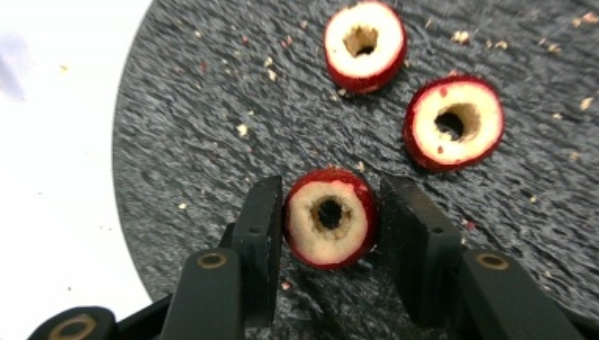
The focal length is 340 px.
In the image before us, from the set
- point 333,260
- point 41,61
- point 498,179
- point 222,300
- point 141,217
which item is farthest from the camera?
point 41,61

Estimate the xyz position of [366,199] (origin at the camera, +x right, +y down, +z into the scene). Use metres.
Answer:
(0.018, 0.008, 0.089)

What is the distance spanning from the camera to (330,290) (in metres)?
0.123

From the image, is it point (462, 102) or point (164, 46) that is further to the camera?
point (164, 46)

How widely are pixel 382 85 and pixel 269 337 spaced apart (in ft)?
0.323

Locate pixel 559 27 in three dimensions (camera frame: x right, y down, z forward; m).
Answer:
(0.085, -0.047, 0.111)

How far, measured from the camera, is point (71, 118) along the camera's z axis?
179mm

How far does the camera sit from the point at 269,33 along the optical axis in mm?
140

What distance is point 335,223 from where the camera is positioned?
4.26 inches

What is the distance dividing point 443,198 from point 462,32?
2.35 inches

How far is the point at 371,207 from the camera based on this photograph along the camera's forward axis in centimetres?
8.9

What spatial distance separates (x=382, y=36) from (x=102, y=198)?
0.486 feet

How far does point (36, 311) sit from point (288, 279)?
139mm

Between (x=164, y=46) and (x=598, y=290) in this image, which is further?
(x=164, y=46)

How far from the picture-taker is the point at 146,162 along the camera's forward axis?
141 mm

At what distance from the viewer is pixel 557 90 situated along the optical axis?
110mm

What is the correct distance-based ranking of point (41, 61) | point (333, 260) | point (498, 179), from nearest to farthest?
point (333, 260), point (498, 179), point (41, 61)

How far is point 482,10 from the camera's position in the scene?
0.119 metres

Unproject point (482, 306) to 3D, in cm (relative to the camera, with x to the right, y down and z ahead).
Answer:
(3.0, 2.2, 5.4)

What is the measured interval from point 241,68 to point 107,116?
0.081 meters

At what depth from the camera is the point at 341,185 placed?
0.088 m

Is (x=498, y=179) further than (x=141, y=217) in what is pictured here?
No
